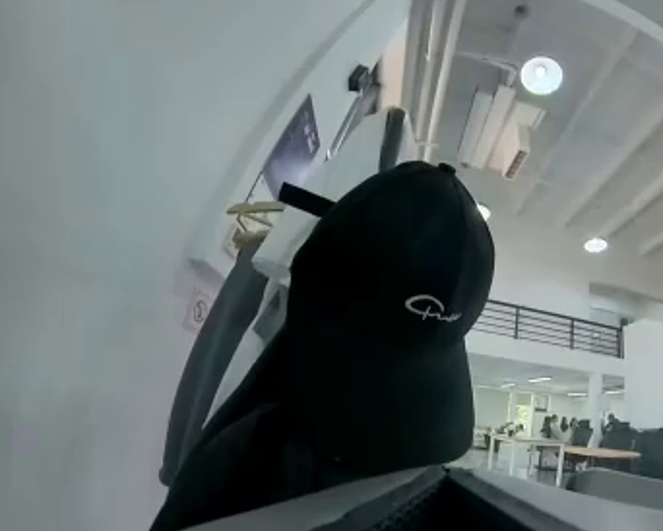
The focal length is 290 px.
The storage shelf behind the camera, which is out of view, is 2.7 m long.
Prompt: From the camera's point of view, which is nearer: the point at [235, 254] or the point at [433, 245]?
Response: The point at [433, 245].

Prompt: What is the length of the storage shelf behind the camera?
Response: The storage shelf is 2.7 m long.

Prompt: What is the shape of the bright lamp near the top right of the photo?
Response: The lamp appears round.

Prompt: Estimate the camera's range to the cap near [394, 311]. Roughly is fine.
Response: 18 centimeters.

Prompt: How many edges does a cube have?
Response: A cube has twelve edges.

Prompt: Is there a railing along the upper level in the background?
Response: Yes, there is.

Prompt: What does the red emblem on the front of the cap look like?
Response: The emblem on the cap is not red; it is a white, script-like design.

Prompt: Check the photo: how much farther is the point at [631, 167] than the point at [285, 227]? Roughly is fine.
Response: 316 centimeters.

